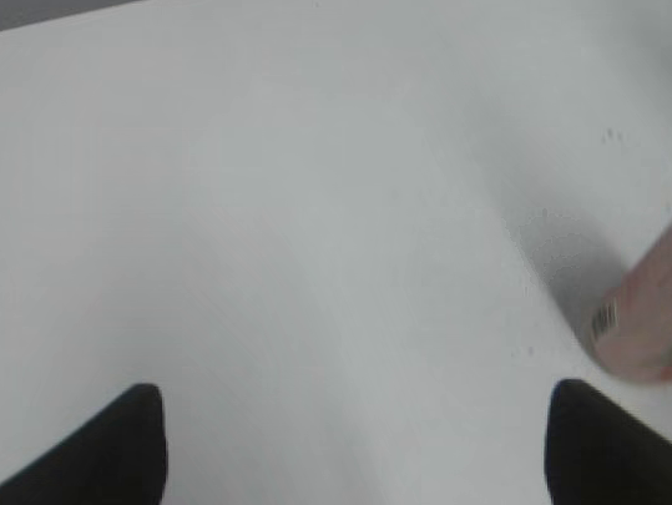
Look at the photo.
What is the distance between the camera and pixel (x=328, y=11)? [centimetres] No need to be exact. 53
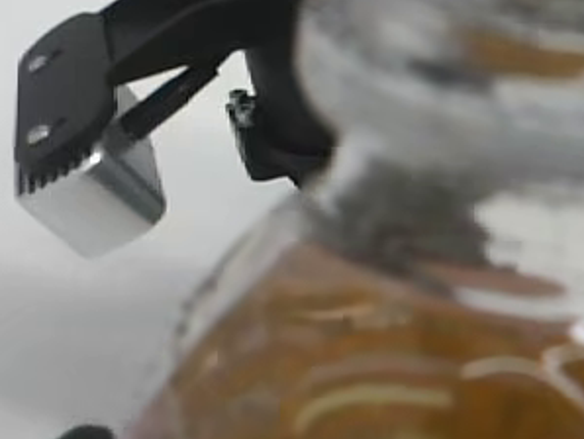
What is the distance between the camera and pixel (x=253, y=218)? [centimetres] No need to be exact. 41
